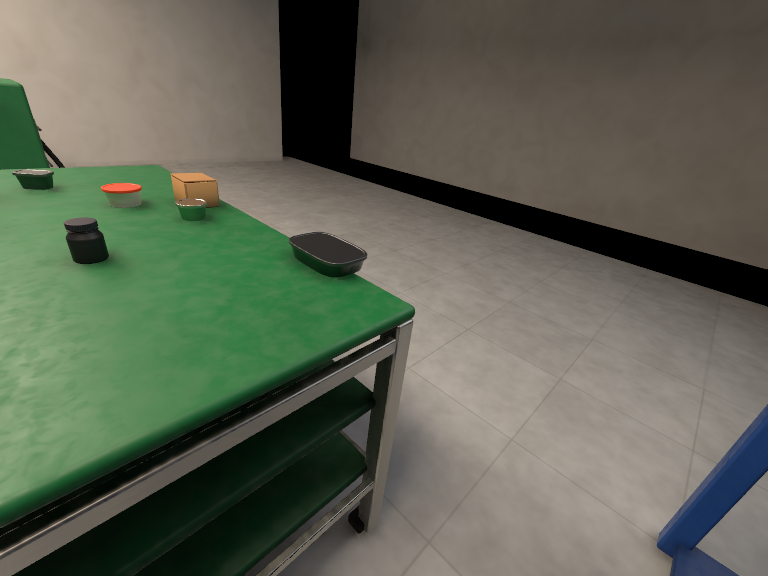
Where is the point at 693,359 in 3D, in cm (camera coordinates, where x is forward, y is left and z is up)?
(226.2, -199.3, -46.0)

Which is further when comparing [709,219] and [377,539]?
[709,219]

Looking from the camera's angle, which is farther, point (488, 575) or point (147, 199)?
point (147, 199)

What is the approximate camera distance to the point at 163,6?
4941mm

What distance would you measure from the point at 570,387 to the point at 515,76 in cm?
532.2

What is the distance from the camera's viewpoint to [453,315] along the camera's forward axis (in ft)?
7.972

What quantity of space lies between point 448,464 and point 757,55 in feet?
17.861

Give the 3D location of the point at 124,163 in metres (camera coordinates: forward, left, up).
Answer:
(5.321, 3.930, 1.886)

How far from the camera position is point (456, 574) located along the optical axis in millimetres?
1071

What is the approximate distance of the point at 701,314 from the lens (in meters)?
2.863

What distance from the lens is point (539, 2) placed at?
4.978 m

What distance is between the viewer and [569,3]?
4.746 metres

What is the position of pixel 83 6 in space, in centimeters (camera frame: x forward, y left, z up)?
(440.8, 377.1, 353.2)

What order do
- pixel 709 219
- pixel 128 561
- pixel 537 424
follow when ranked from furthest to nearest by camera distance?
1. pixel 709 219
2. pixel 537 424
3. pixel 128 561

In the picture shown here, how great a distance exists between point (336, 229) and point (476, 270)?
1.537 metres

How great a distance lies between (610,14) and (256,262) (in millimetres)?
5916

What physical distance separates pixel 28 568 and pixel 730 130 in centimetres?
613.6

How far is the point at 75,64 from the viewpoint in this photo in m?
4.555

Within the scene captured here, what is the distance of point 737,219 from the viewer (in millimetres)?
4190

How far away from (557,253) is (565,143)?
239.6 cm

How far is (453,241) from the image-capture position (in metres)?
3.815

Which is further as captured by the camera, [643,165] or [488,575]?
[643,165]

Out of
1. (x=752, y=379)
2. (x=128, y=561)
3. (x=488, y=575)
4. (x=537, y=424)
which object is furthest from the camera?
(x=752, y=379)
